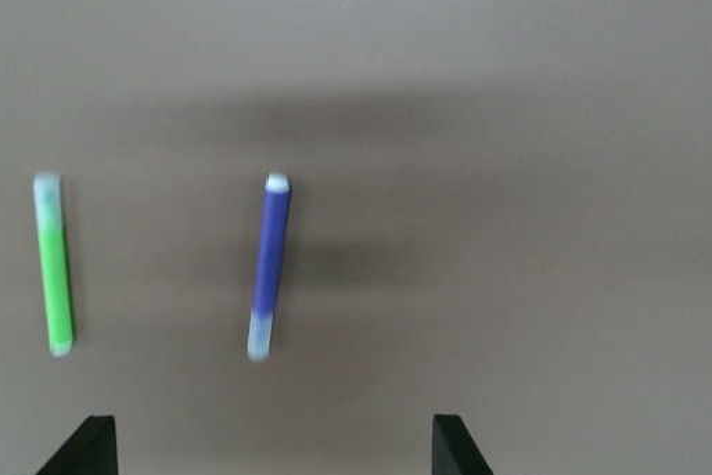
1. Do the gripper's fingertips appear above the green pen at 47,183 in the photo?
No
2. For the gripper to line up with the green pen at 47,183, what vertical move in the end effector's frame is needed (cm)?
Up 7.3 centimetres
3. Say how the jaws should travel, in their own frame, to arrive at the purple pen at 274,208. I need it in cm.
Left 1.1 centimetres, then up 5.7 centimetres, then forward 18.0 centimetres
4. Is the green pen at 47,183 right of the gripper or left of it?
Left
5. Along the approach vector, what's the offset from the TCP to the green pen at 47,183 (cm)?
19.2 centimetres
